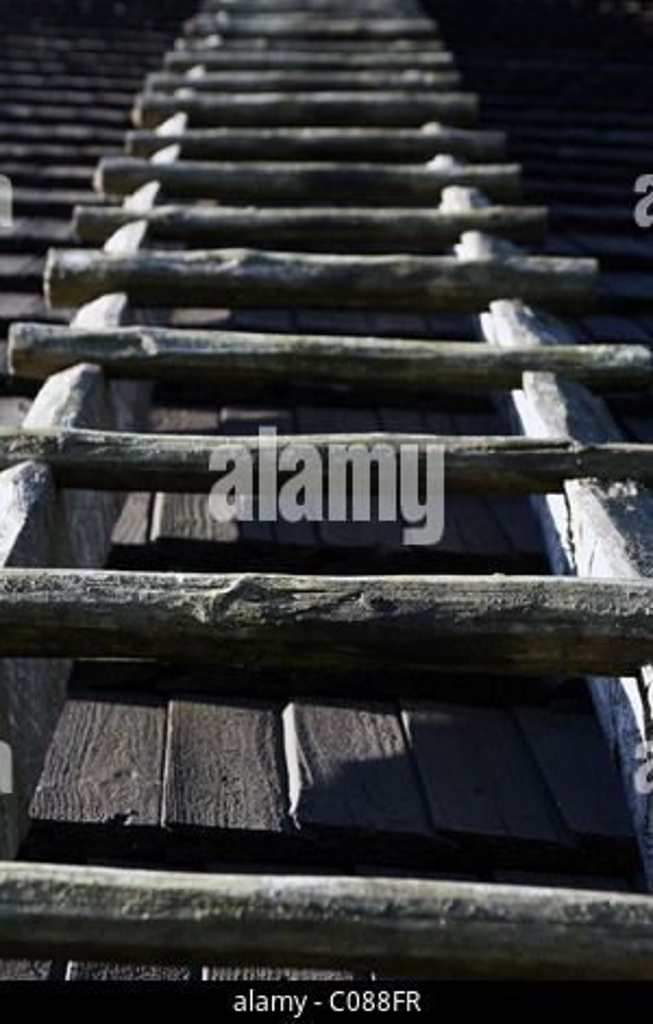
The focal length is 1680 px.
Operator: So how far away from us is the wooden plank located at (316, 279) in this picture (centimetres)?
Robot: Its depth is about 153.1 centimetres.
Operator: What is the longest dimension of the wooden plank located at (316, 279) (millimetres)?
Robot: Best guess, 500 millimetres.
